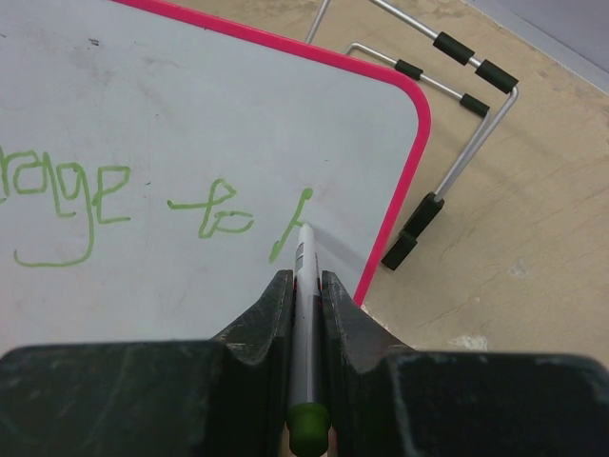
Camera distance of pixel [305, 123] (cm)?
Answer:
19.1
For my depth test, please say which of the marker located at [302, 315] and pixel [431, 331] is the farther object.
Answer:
pixel [431, 331]
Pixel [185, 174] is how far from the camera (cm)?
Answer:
21.0
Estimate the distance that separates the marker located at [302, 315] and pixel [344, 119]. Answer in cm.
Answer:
11.2
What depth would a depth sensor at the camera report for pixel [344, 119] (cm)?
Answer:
18.9
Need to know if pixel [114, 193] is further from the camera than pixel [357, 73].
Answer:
Yes
